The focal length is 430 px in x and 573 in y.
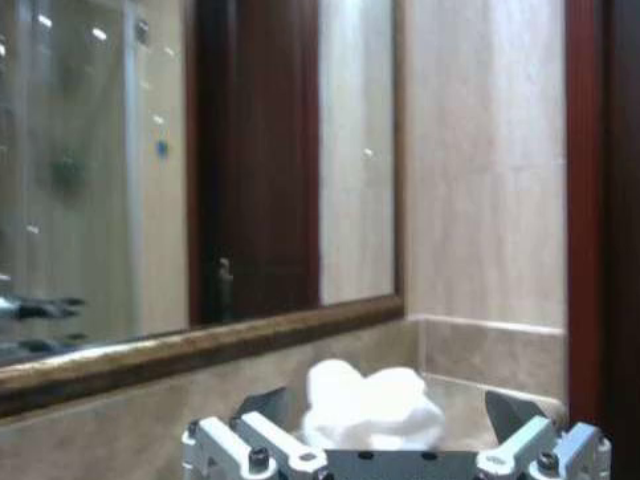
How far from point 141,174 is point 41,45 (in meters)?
0.54

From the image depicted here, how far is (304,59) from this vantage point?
1435 millimetres

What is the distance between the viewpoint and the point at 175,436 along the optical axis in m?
0.64

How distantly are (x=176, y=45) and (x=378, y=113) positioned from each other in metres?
1.07

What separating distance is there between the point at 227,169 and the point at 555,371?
54.37 inches

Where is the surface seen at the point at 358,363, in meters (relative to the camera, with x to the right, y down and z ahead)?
(0.087, 0.201, 0.926)

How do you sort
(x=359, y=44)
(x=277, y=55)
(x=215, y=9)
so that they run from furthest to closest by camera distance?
(x=215, y=9) > (x=277, y=55) > (x=359, y=44)

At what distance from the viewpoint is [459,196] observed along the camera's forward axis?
1.07 meters

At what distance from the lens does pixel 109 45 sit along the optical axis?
2.33 metres

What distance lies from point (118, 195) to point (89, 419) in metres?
1.84

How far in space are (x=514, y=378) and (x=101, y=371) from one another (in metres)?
0.82

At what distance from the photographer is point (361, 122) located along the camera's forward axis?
1.29m

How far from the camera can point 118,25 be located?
227.1 cm

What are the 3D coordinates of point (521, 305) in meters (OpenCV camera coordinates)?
(0.471, 0.114, 0.954)

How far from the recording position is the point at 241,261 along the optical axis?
1782 mm

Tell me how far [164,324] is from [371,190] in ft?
3.68

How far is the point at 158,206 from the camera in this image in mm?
2003

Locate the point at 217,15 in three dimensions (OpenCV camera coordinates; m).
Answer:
(-0.417, -0.707, 1.887)

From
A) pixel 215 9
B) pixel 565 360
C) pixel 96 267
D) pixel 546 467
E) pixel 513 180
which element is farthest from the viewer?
pixel 96 267

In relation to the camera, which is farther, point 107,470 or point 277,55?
point 277,55

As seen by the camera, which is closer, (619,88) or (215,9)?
(619,88)

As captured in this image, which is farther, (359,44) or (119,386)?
(359,44)

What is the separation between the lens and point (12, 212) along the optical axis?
1193 millimetres
